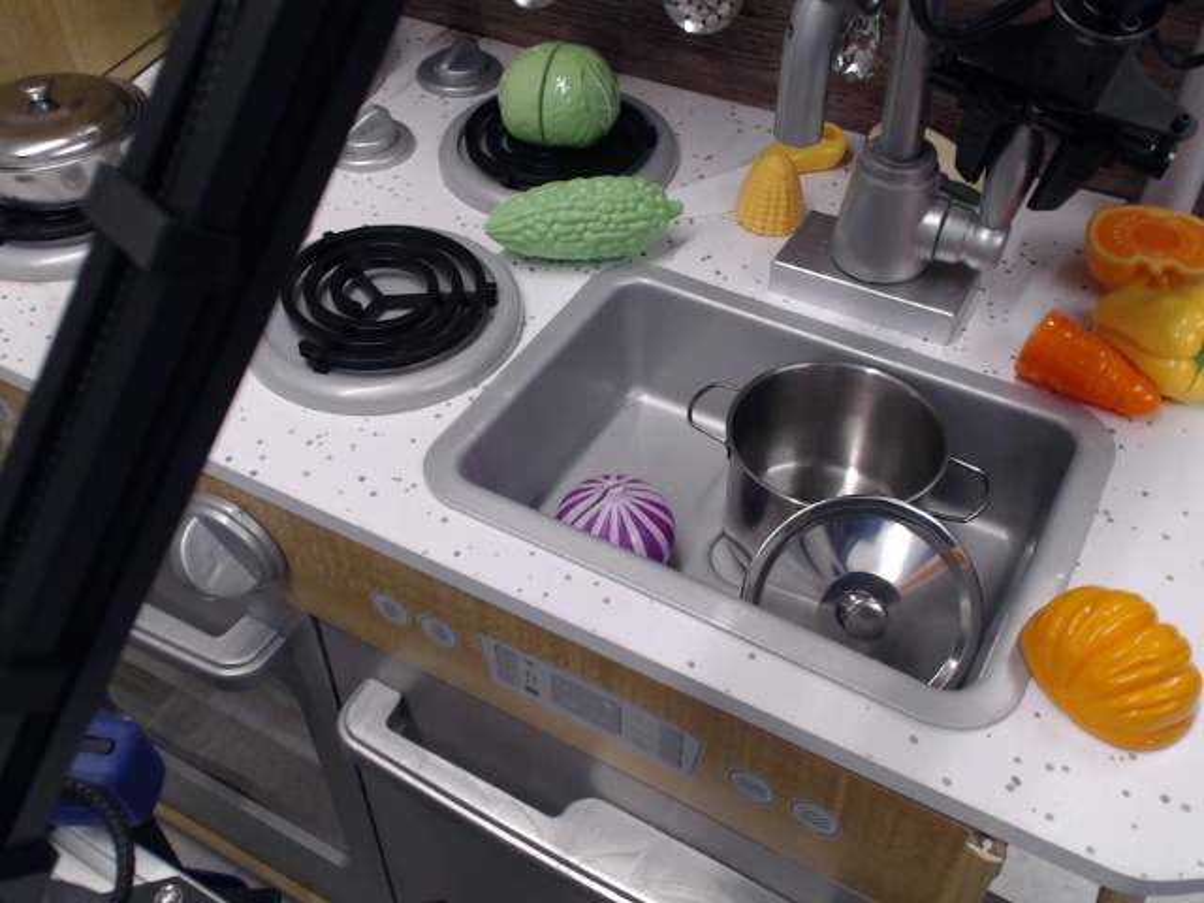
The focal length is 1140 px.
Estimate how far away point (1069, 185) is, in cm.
47.9
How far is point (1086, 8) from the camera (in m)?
0.403
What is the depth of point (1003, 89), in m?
0.469
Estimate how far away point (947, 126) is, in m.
0.481
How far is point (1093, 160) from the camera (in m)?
0.461
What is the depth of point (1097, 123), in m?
0.455
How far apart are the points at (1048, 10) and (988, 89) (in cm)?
6.2
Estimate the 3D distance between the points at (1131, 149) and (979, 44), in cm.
7.5
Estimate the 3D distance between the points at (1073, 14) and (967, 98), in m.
0.065
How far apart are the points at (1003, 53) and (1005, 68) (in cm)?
0.7
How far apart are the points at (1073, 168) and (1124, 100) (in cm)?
3.4
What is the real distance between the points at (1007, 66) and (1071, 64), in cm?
2.7
